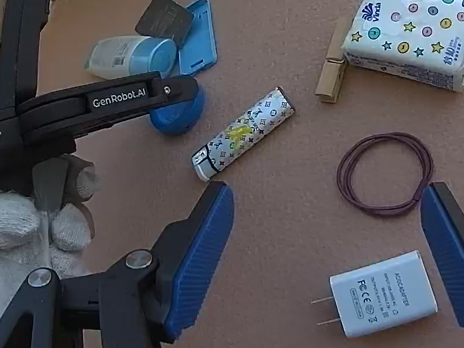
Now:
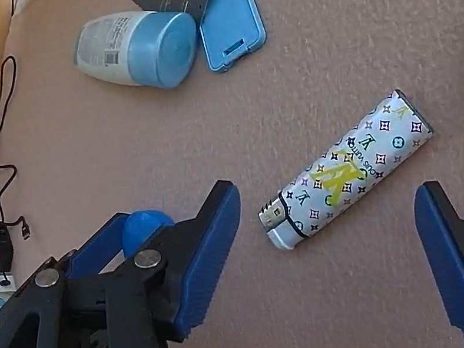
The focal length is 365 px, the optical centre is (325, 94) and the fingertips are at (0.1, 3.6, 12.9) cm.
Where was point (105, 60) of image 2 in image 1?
[113, 63]
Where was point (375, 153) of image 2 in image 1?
[260, 118]
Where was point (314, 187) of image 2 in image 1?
[225, 138]
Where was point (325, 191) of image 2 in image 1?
[230, 140]
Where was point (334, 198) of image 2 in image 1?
[235, 144]
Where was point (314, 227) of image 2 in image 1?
[222, 163]
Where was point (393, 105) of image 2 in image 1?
[274, 93]
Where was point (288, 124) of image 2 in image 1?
[219, 109]
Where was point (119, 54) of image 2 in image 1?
[125, 59]
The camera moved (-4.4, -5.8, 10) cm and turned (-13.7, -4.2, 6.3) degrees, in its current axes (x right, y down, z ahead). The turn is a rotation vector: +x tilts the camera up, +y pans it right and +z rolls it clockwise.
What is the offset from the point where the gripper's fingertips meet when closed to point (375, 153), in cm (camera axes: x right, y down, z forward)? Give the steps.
Same point in image 1: (260, 118)
Lens distortion: small
Corrected for the turn = (260, 118) rotated by (13.7, 4.2, -6.3) degrees = (285, 36)
Disparity in y = 36 − 153 = -117 px
Pixels from centre = 36 − 94 = -58 px
Depth = (focal length × move down − pixels from centre × move ahead) ÷ disparity = (365 × (-5.8) − (-58) × 10) ÷ (-117) = (-2117 − (-580)) ÷ (-117) = -1537 ÷ (-117) = 13.1 cm
Right of the camera = (x − centre x) × depth ÷ focal length = (375 − 325) × 13.1 ÷ 365 = 1.8 cm
Down from the camera = (y − centre y) × depth ÷ focal length = (153 − 94) × 13.1 ÷ 365 = 2.1 cm
Offset = (right, down, depth) − fingertips = (1.8, 2.1, 13.1) − (0.1, 3.6, 12.9) = (1.7, -1.5, 0.2) cm
Is that point where the fingertips would close? maybe
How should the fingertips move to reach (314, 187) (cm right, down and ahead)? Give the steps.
Same point in image 1: (225, 138)
Lens distortion: small
Corrected for the turn = (225, 138) rotated by (13.7, 4.2, -6.3) degrees = (254, 60)
Disparity in y = 60 − 187 = -127 px
Pixels from centre = 60 − 94 = -34 px
Depth = (focal length × move down − pixels from centre × move ahead) ÷ disparity = (365 × (-5.8) − (-34) × 10) ÷ (-127) = (-2117 − (-340)) ÷ (-127) = -1777 ÷ (-127) = 14.0 cm
Right of the camera = (x − centre x) × depth ÷ focal length = (314 − 325) × 14.0 ÷ 365 = -0.4 cm
Down from the camera = (y − centre y) × depth ÷ focal length = (187 − 94) × 14.0 ÷ 365 = 3.6 cm
Offset = (right, down, depth) − fingertips = (-0.4, 3.6, 14.0) − (0.1, 3.6, 12.9) = (-0.5, 0.0, 1.1) cm
Is that point where the fingertips would close? maybe
